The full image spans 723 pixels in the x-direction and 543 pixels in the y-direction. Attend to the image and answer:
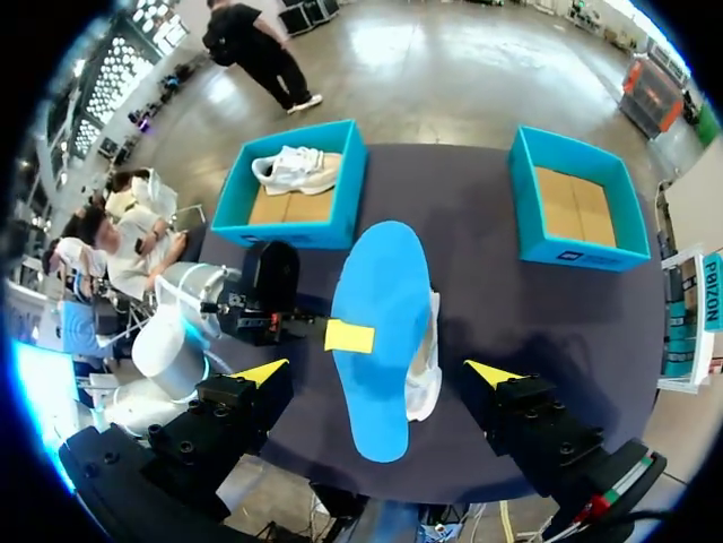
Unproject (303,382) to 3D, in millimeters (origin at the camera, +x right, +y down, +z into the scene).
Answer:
(-183, 258, 526)

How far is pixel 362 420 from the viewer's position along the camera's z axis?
0.669 feet

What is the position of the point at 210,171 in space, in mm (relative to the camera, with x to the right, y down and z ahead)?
(-1895, -1211, 2009)

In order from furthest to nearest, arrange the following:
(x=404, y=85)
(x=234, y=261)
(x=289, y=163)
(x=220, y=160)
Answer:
(x=220, y=160) > (x=404, y=85) > (x=234, y=261) > (x=289, y=163)

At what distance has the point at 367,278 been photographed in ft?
0.695

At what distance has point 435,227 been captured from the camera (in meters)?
0.542

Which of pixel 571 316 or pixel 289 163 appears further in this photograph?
pixel 289 163

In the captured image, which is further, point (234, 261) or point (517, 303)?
point (234, 261)

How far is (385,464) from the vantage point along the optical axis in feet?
1.459

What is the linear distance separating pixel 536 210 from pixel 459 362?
35.6cm

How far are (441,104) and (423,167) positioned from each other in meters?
1.581

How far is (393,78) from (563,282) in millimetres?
2394

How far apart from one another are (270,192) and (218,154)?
240.2cm

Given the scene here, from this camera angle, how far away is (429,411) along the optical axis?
41.5cm

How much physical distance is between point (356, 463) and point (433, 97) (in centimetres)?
238.7

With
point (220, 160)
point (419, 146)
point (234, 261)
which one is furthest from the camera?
point (220, 160)

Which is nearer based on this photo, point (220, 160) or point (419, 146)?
point (419, 146)

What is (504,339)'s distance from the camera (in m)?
0.460

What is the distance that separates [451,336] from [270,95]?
3297 mm

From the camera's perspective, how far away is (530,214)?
1.365 ft

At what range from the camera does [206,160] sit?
210.1 centimetres

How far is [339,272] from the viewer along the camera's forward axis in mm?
566

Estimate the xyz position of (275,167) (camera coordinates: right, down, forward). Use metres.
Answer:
(-0.273, -0.293, 0.543)
